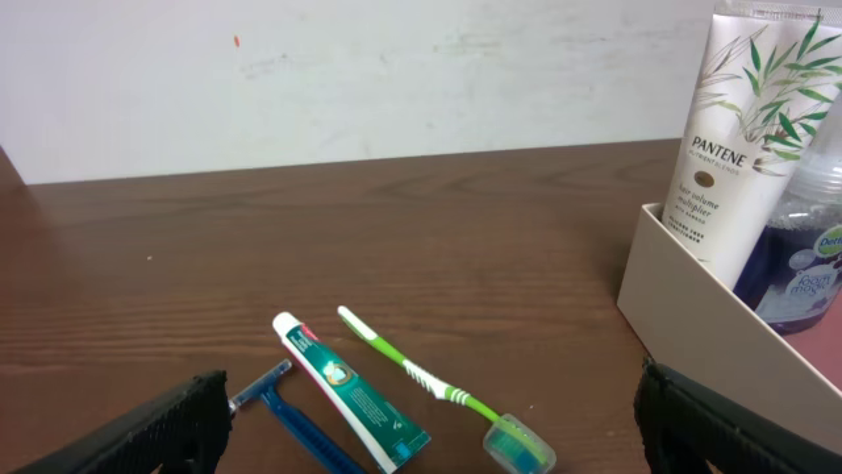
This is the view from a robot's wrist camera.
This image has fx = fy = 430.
To guard the Pantene tube seen at (770, 74) against a sideways collision with the teal toothpaste tube seen at (392, 439), on which side of the Pantene tube seen at (770, 74) should a bumper go, right or left?
A: left
B: right
A
If someone blew on the bottle seen at (791, 281) from the side facing the middle of the photo, which way would it drift in the image, right or left?
A: right
B: left
A
If every pixel's x is replaced by image width minus x, does the Pantene tube seen at (770, 74) then sit to the left or right of the teal toothpaste tube seen at (392, 439)?
A: right
B: left
B
To grab the bottle seen at (791, 281), should the gripper head right or left in the camera's view?
A: right
B: left
A
